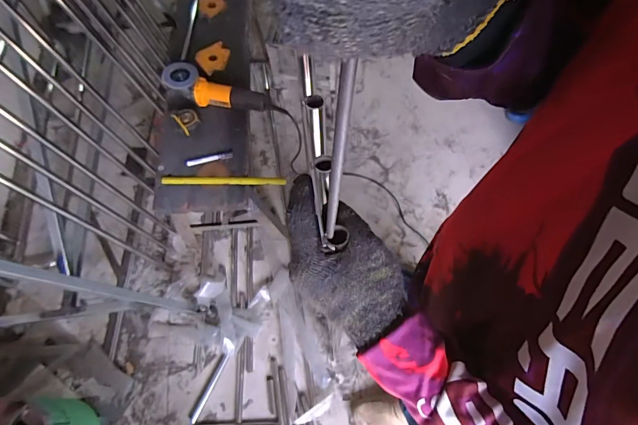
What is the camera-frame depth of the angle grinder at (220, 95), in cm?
112.2
